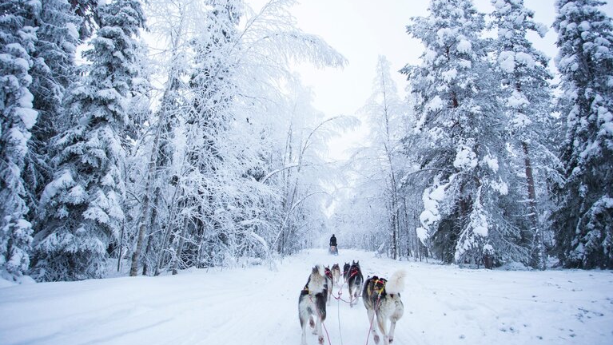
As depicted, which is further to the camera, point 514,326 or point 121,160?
point 121,160

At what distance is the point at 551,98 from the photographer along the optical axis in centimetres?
1603

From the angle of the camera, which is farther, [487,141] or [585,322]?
[487,141]

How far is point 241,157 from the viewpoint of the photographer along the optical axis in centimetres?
930

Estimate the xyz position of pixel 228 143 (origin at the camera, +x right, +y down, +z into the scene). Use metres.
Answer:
(-2.72, -1.03, 8.81)

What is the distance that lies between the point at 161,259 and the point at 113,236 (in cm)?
190

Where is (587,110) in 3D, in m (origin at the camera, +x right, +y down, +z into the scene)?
(12.78, -2.82, 11.44)

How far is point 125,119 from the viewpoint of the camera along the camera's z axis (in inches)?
362

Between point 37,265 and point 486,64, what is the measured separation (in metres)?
20.6

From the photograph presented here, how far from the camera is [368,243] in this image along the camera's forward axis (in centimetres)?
6816

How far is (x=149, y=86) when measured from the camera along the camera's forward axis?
7.86 m

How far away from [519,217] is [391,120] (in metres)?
10.7

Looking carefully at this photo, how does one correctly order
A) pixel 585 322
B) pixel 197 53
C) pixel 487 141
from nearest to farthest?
1. pixel 585 322
2. pixel 197 53
3. pixel 487 141

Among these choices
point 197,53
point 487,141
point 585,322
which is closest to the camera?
point 585,322

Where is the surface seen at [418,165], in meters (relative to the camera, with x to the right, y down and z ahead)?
(7.17, -0.44, 16.12)

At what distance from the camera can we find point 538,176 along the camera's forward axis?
18.2 meters

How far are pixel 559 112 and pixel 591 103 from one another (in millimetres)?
4371

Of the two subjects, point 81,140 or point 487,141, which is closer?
point 81,140

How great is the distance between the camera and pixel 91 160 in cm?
846

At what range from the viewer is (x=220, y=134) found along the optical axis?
8576 mm

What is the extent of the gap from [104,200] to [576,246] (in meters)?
19.0

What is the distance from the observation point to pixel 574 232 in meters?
11.3

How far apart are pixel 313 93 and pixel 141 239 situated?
67.9ft
